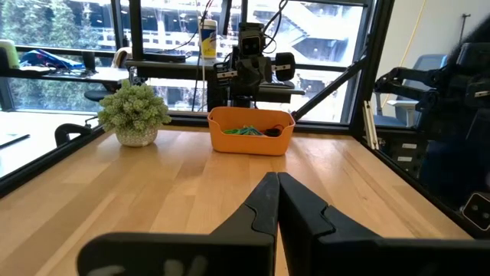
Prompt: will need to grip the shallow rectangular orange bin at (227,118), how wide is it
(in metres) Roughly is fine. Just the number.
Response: 0.19

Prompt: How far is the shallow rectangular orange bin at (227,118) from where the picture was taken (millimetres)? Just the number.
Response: 683

